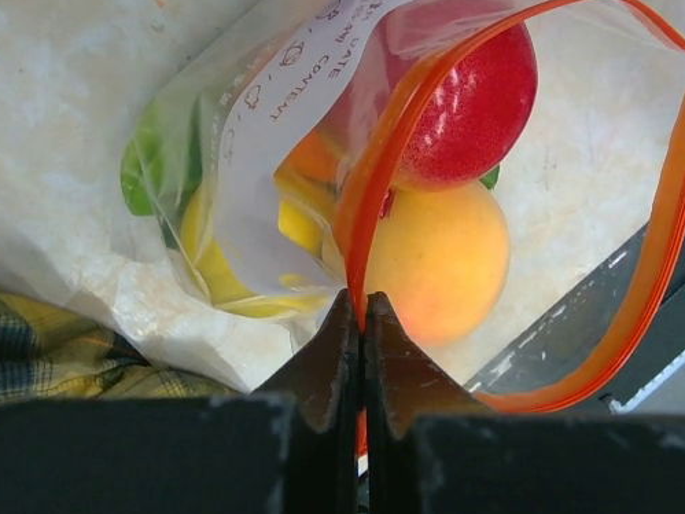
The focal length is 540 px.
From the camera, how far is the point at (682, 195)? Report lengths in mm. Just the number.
174
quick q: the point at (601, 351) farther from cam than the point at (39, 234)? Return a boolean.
False
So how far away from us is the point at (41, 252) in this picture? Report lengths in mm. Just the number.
348
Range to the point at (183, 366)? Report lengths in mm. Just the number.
386
